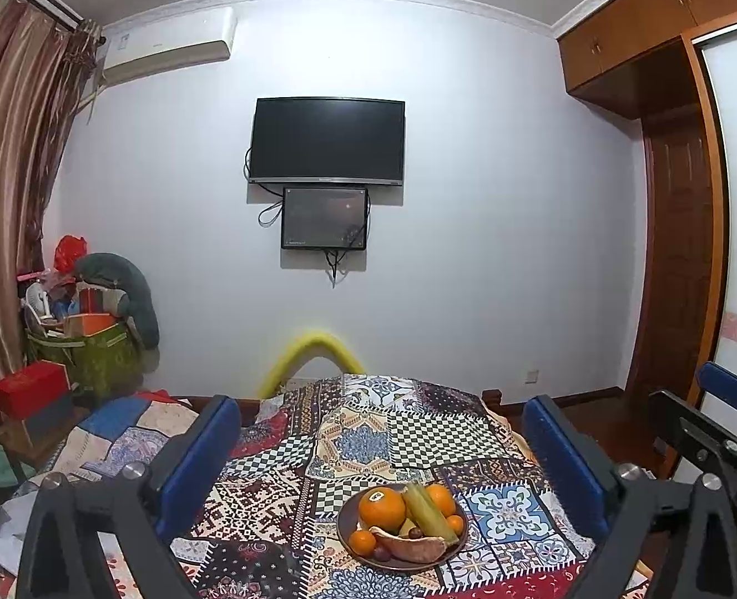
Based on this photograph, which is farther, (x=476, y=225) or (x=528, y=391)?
(x=528, y=391)

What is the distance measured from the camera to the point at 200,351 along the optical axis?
5.300ft

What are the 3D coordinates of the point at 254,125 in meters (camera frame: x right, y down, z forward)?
(-0.545, -0.818, 1.402)

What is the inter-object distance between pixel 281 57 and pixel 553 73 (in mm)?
1601

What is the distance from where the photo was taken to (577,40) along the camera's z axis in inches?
51.09

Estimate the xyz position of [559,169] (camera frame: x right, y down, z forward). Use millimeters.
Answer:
(1091, -757, 1644)

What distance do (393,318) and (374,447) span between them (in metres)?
1.059

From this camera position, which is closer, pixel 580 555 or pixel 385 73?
pixel 580 555

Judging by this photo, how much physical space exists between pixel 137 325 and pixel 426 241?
1515 millimetres

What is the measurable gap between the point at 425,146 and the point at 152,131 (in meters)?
1.460

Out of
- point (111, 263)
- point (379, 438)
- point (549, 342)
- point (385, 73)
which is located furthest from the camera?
point (549, 342)

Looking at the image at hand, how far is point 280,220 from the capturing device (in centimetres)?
156.7

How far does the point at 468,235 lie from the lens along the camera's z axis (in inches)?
65.44

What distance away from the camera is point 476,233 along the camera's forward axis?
166.4 centimetres

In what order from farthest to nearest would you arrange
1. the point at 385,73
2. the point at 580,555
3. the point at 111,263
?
the point at 385,73, the point at 111,263, the point at 580,555

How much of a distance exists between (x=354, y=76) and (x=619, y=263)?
1963 millimetres

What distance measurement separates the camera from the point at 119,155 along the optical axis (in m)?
1.388

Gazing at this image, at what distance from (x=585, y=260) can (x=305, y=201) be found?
5.349ft

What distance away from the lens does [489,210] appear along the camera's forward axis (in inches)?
64.94

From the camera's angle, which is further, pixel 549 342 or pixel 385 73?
pixel 549 342

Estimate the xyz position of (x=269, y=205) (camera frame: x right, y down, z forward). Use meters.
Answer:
(-0.476, -0.447, 1.544)

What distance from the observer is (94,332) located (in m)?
1.159

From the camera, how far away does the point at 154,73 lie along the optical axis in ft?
4.364
